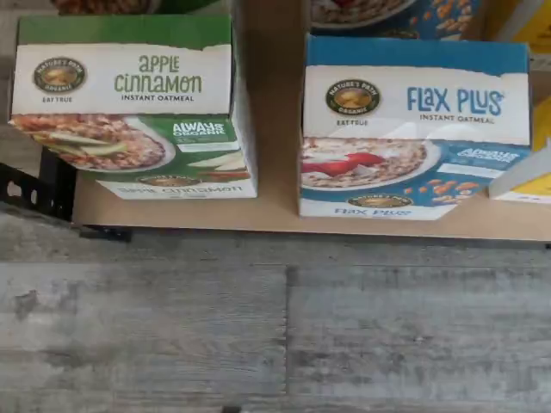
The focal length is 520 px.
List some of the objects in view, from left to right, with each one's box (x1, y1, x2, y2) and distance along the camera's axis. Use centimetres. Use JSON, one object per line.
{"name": "green oatmeal box", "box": [10, 15, 257, 200], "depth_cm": 28.7}
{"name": "blue oatmeal box", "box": [300, 36, 530, 220], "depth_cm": 27.9}

